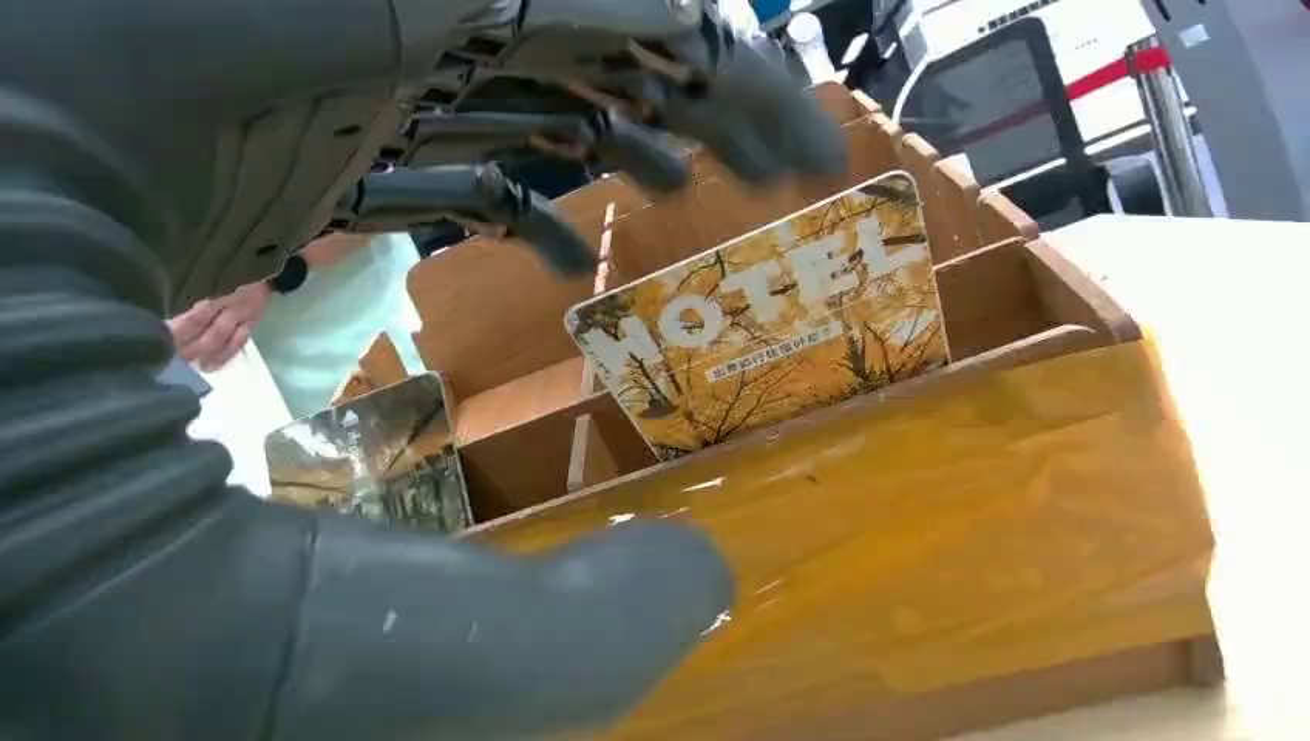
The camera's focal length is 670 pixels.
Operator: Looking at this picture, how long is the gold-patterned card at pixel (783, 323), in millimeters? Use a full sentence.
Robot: Measured along its longest side, the gold-patterned card at pixel (783, 323) is about 52 millimeters.
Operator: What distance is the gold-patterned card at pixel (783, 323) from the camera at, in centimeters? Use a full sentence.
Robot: Relative to the camera, the gold-patterned card at pixel (783, 323) sits at a depth of 10.2 centimeters.
